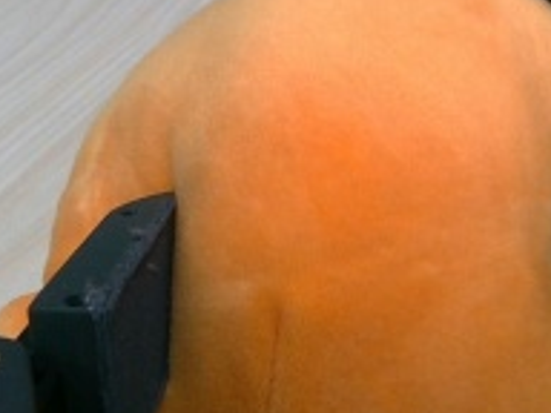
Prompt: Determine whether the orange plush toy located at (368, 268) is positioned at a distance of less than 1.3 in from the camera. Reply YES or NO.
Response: NO

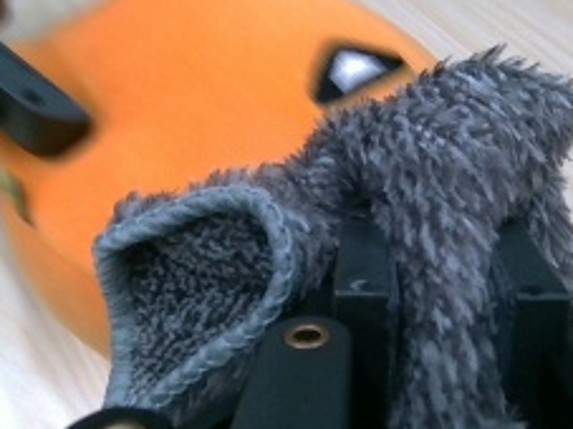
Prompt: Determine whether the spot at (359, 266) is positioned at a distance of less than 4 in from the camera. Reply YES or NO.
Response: YES

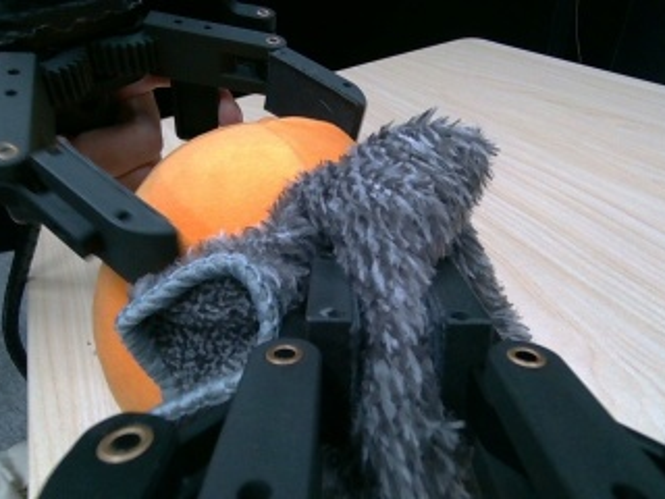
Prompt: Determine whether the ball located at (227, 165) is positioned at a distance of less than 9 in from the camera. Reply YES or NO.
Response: YES

